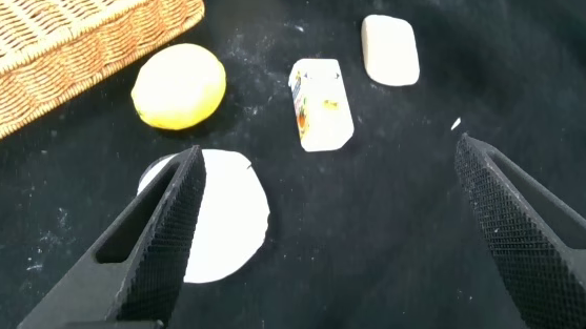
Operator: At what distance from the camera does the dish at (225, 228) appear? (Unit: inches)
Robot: 10.5 in.
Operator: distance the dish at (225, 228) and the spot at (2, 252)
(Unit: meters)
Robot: 0.158 m.
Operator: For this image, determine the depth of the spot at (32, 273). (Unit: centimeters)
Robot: 24.7 cm.
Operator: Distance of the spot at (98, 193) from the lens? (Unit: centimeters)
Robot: 27.6 cm.
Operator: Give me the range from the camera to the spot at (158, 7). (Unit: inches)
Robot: 11.7 in.
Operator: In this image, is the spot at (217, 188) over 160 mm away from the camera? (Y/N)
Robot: Y.
